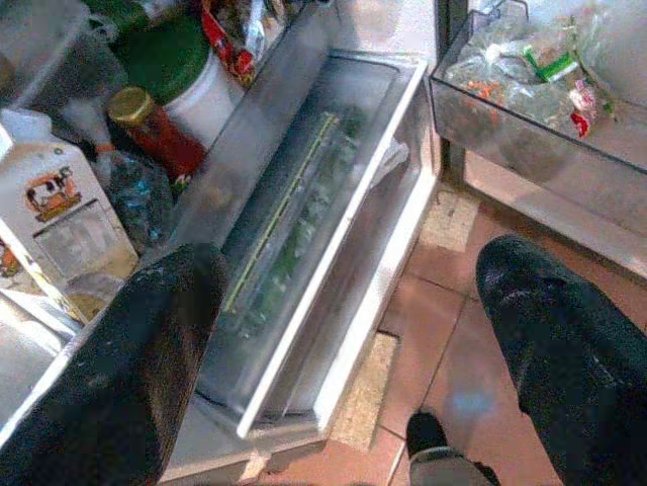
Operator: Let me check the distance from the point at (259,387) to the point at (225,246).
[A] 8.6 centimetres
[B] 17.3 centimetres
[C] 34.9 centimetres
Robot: [B] 17.3 centimetres
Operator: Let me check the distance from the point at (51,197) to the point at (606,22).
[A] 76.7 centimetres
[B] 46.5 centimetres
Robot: [B] 46.5 centimetres
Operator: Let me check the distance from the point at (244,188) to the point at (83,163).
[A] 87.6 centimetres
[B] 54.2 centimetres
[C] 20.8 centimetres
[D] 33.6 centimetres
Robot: [C] 20.8 centimetres
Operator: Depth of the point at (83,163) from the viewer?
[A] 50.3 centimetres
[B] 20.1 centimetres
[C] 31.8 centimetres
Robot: [C] 31.8 centimetres
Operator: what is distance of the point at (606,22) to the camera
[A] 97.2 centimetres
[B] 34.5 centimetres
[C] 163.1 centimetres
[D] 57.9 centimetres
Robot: [B] 34.5 centimetres
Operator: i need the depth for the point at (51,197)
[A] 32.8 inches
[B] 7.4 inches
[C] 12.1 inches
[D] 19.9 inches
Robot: [C] 12.1 inches
